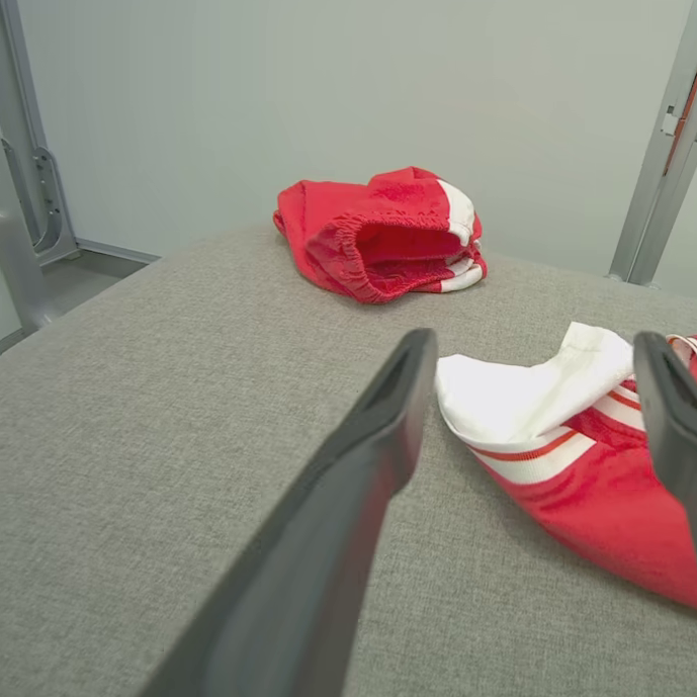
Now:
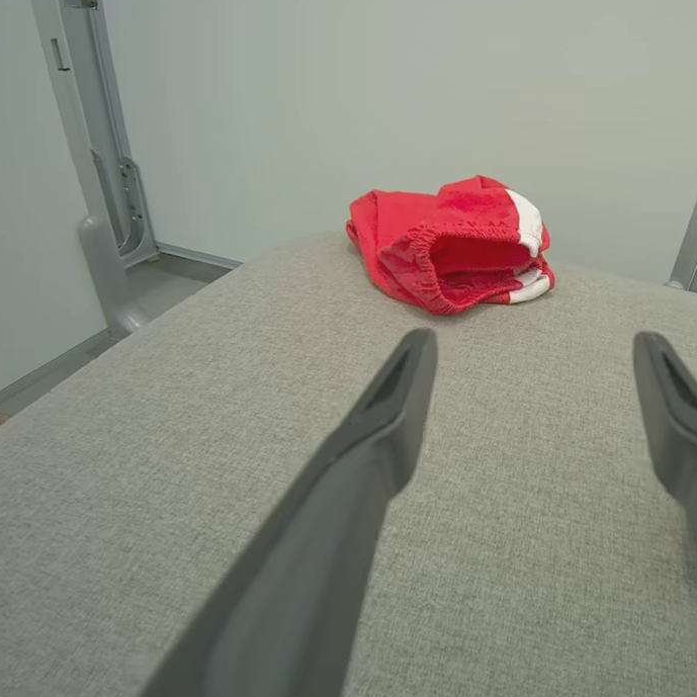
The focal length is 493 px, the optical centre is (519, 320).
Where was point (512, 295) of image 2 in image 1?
[444, 284]
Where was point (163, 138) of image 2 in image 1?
[82, 127]
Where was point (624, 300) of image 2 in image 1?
[556, 289]
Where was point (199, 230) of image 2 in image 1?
[124, 225]
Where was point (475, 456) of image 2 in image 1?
hidden
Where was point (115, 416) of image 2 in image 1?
[19, 409]
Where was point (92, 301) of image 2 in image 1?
[4, 300]
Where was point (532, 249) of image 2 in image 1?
[463, 238]
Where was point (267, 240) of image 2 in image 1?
[198, 235]
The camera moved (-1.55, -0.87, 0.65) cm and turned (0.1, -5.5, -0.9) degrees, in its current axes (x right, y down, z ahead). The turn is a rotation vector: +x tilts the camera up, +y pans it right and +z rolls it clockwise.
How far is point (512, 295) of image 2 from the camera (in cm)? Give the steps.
Same point in image 1: (444, 284)
Lens distortion: small
Without the rotation = (444, 284) rotated by (-0.1, 5.5, 0.9) degrees = (492, 284)
Shift in x = 492 - 512 = -20 px
Pixels from centre = 492 - 519 = -27 px
Depth = (focal length · move right - pixels from centre · move ahead) / shift = (493 · (-1.55) - (-27) · 0.65) / (-20) = (-764.15 - (-17.55)) / (-20) = -746.6 / (-20) = 37.3 cm
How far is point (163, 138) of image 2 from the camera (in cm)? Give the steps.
Same point in image 1: (82, 127)
Lens distortion: too large to triangulate
Estimated depth ≈ 83.2 cm
